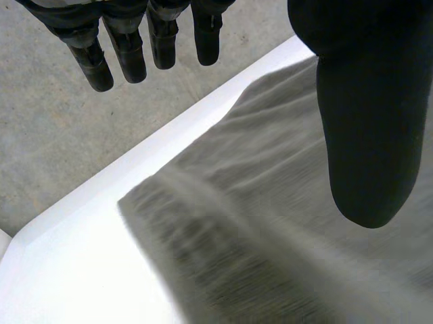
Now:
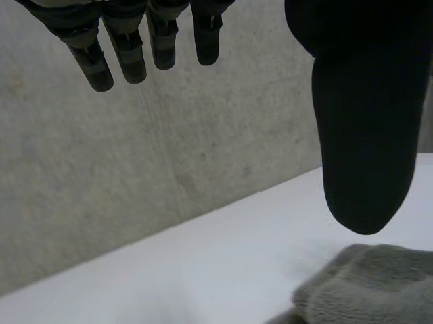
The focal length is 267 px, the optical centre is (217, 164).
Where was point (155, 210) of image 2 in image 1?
[170, 96]
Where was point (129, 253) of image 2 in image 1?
[159, 135]
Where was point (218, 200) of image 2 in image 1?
[223, 74]
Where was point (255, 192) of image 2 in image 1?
[257, 59]
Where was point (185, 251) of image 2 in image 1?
[207, 117]
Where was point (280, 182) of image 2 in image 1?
[279, 44]
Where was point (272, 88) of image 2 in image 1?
out of view
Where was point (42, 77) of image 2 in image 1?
out of view
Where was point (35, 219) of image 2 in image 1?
[69, 125]
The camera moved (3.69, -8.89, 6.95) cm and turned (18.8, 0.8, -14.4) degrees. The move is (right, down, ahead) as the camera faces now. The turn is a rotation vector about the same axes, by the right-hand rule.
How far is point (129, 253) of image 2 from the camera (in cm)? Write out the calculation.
In image 1: (159, 135)
Lens distortion: small
Without the rotation = (159, 135) rotated by (-18.8, -0.8, 14.4) degrees = (153, 208)
Disparity in y = 208 - 253 = -45 px
Pixels from centre = 208 - 164 = 44 px
Depth = (focal length × move down - pixels from centre × move ahead) / disparity = (267 × (-8.89) - 44 × 6.95) / (-45) = (-2373.63 - 305.8) / (-45) = -2679.43 / (-45) = 59.5 cm
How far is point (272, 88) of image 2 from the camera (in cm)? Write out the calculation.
In image 1: out of view, so can't triangulate
Estimated depth ≈ 78.0 cm
